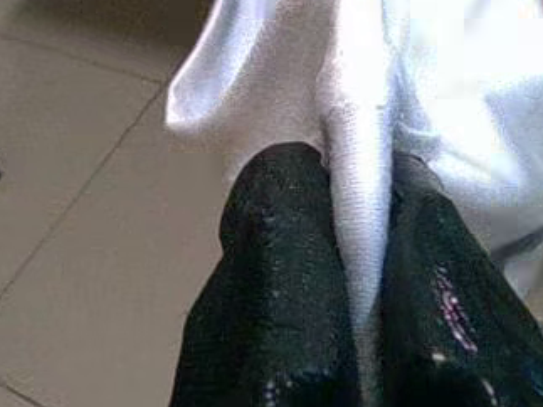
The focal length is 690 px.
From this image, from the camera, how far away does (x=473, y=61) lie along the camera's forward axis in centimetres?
12.3

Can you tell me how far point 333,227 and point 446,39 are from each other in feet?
0.208

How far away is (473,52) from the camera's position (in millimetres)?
124

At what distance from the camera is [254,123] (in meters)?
0.119

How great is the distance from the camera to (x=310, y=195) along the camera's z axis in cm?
7.4

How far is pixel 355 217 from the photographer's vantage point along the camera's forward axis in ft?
0.236

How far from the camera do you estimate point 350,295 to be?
71mm

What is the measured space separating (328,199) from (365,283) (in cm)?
1.0

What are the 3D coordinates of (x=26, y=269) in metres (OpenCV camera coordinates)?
(-0.359, 0.096, 1.014)

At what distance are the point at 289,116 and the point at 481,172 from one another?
3.5cm

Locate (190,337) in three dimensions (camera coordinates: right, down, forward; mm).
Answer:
(-8, 13, 71)

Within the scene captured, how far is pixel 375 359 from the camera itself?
7.0 centimetres

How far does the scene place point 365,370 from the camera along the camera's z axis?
0.229 ft

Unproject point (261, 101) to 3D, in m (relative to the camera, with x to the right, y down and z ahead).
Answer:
(-0.002, -0.017, 0.116)

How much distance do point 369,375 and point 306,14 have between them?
2.06 inches

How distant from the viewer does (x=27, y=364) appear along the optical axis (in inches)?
37.09
